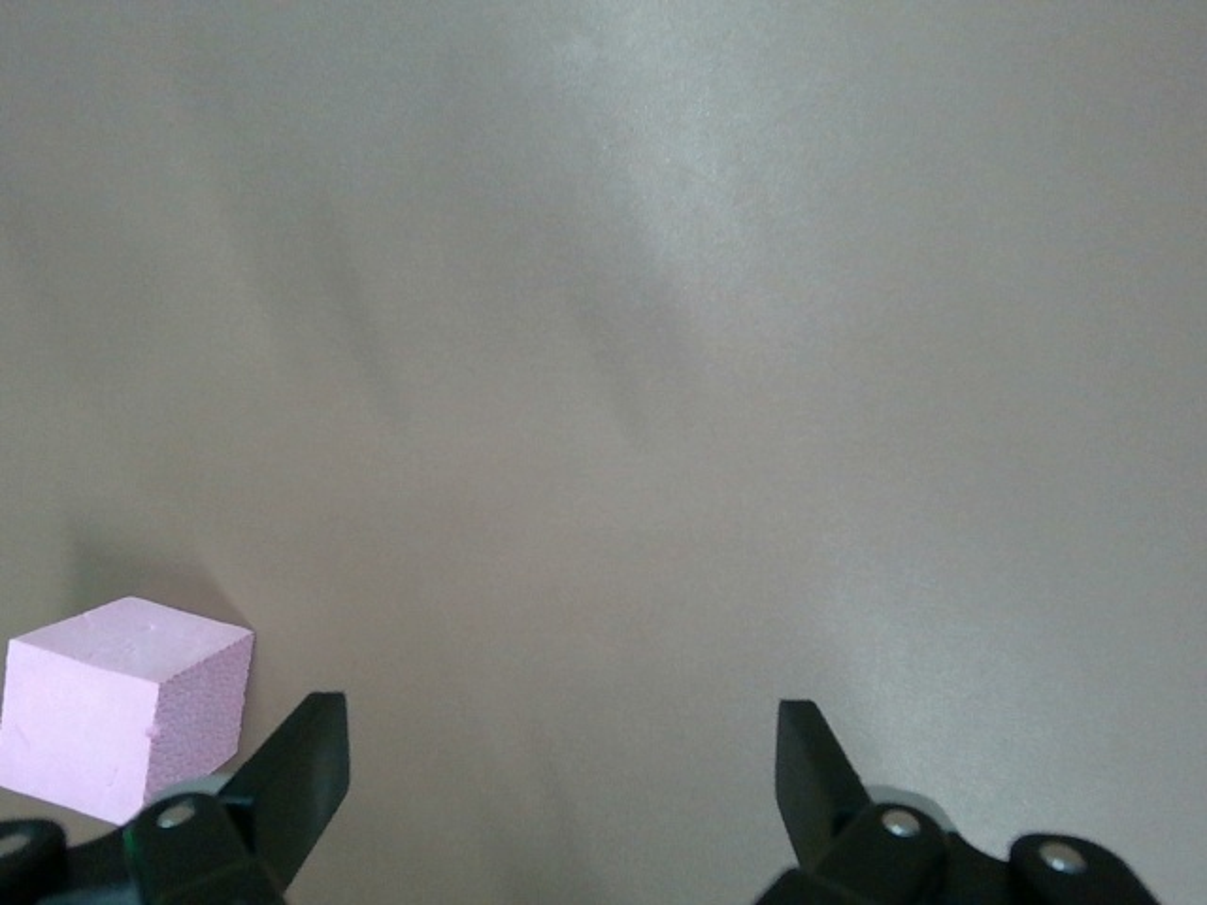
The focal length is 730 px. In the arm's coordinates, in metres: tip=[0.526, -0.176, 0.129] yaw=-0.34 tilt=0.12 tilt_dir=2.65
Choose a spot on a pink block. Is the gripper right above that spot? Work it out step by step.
Pink block: at (123, 692)
Spot straight below the gripper: (624, 589)
Gap right in the image: about -0.178 m
Gap up in the image: about -0.026 m
Image right, in the arm's axes = (cos(yaw), sin(yaw)) = (cos(-0.34), sin(-0.34)) = (0.943, -0.333)
Image up, in the arm's axes = (-sin(yaw), cos(yaw)) = (0.333, 0.943)
Move = gap right * image right + gap up * image up = -0.178 * (0.943, -0.333) + (-0.026) * (0.333, 0.943) = (-0.177, 0.035) m
Target = tip + move = (0.526, -0.176) + (-0.177, 0.035) = (0.349, -0.141) m
Length of the move = sqrt((-0.177)^2 + 0.035^2) = 0.180 m
Lined up (within 0.02 m)? 0.180 >= 0.02, so no
